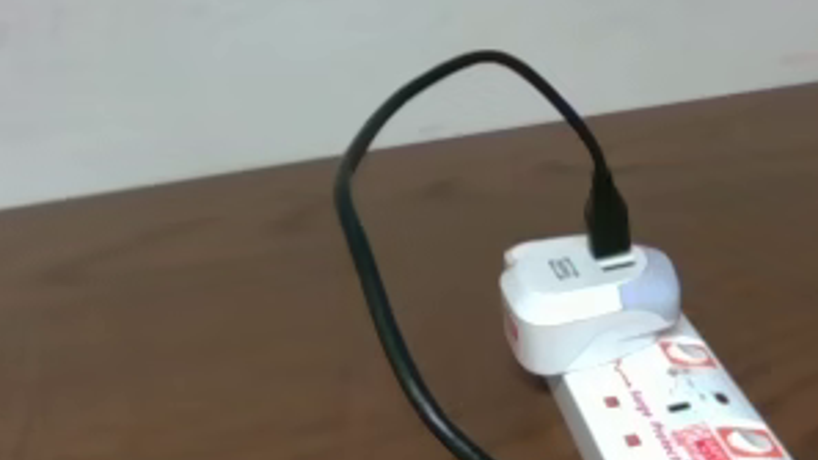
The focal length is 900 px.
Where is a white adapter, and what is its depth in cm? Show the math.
Location: (590, 307)
Edge pixels: (506, 314), (677, 286)
Size in pixels = sqrt((677 - 506)^2 + (314 - 286)^2) = 173 px
Actual size ≈ 6.8 cm
Depth = focal length * actual size / size in pixels = 900 * 6.8 / 173 = 35.4 cm
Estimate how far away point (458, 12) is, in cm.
58.7
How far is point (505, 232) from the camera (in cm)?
50.2
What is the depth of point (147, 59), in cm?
55.8
